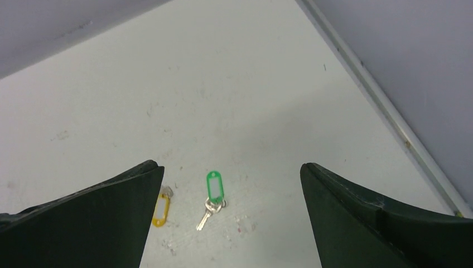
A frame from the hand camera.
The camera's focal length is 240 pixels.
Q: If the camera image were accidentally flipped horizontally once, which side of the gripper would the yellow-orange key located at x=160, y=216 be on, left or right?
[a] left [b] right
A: b
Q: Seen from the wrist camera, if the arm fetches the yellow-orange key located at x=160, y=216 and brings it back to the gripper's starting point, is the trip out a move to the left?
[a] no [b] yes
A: b
